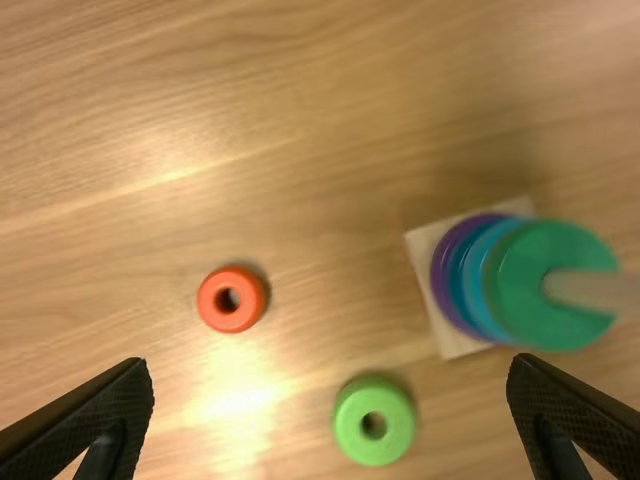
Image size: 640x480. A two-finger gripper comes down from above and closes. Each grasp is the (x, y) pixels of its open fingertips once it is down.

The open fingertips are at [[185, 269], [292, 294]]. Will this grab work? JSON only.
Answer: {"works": true}

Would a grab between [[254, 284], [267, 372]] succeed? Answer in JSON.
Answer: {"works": false, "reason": "finger_hits_object"}

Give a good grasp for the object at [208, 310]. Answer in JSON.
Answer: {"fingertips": [[218, 254], [251, 343]]}

